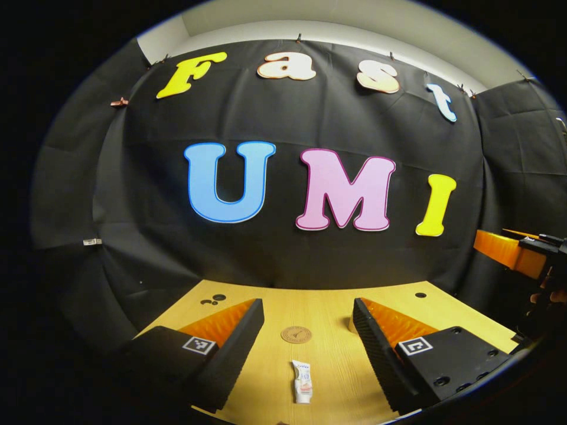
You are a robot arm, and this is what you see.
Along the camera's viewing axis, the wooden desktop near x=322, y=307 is 600 millimeters out.
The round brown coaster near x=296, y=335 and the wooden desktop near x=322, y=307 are 189 millimeters apart.
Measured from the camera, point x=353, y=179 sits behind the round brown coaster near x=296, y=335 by 177 millimeters.
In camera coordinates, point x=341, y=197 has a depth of 631 millimeters.
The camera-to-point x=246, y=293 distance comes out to 694 millimeters.
